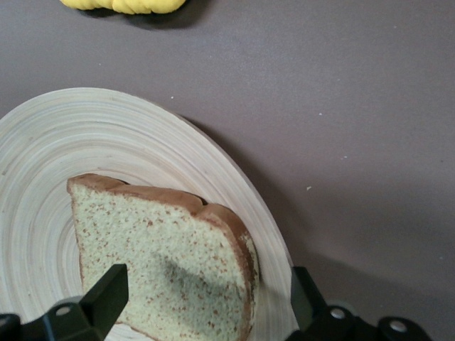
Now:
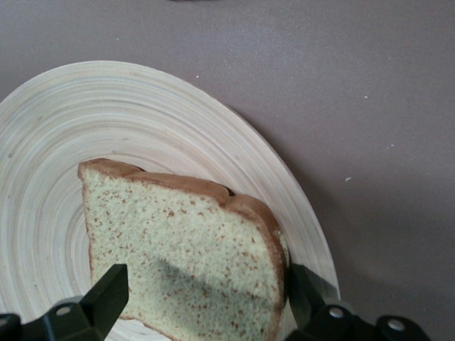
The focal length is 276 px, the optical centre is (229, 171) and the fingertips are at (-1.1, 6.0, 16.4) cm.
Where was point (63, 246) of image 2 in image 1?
[55, 256]
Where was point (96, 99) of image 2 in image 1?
[80, 120]
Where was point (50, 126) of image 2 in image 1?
[40, 146]
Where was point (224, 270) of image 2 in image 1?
[199, 273]
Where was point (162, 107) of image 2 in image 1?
[139, 128]
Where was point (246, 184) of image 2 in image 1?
[214, 194]
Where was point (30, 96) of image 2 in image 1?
[21, 119]
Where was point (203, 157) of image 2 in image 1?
[177, 171]
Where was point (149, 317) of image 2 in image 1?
[136, 320]
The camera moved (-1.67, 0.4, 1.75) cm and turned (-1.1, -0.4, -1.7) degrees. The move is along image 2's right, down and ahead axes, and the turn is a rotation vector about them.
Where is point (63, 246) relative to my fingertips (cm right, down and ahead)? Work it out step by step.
Match in image 1: (55, 256)
Lens distortion: small
Without the rotation = (55, 256) rotated by (1.1, 0.4, 1.7) degrees = (56, 245)
Parallax in x = 56 - 63 = -7 px, too small to triangulate
Depth by eye ≈ 22.0 cm
Right of the camera ≈ -13.4 cm
Down from the camera ≈ 6.0 cm
From the fingertips = (right, down, depth) - fingertips = (-13.4, 6.0, 22.0) - (-1.1, 6.0, 16.4) = (-12.3, 0.0, 5.6) cm
Would closing now pinch that exact spot? no
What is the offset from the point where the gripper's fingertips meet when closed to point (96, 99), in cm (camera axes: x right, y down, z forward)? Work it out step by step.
Match in image 1: (80, 120)
Lens distortion: small
Without the rotation = (80, 120) rotated by (1.1, 0.4, 1.7) degrees = (84, 110)
Parallax in x = 84 - 96 = -12 px
Pixels from centre = 84 - 229 = -145 px
Depth = (focal length * move right - pixels from centre * move ahead) / parallax = (276 * (-1.67) - (-145) * 1.75) / (-12) = (-460.92 - (-253.75)) / (-12) = -207.17 / (-12) = 17.3 cm
Right of the camera ≈ -8.4 cm
Down from the camera ≈ -4.6 cm
From the fingertips = (right, down, depth) - fingertips = (-8.4, -4.6, 17.3) - (-1.1, 6.0, 16.4) = (-7.3, -10.6, 0.9) cm
Would closing now pinch that exact spot? no
